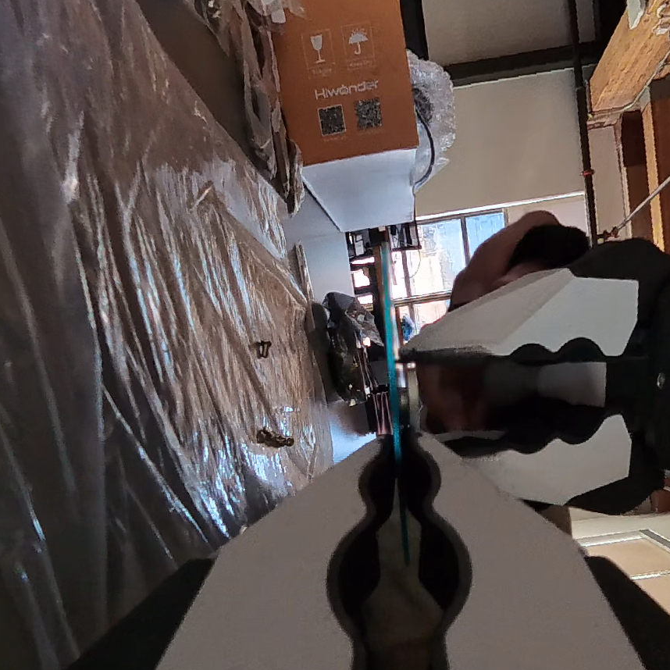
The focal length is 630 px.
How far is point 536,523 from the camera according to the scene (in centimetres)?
9.5

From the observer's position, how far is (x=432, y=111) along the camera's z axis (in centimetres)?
70.9

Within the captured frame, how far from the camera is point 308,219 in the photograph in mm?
519

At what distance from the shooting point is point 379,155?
46.4 centimetres

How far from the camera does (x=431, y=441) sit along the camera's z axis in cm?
12.4

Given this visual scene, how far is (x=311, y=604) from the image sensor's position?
8.1 centimetres

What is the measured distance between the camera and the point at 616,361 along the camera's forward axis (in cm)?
20.5

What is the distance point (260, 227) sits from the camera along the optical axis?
0.334 m
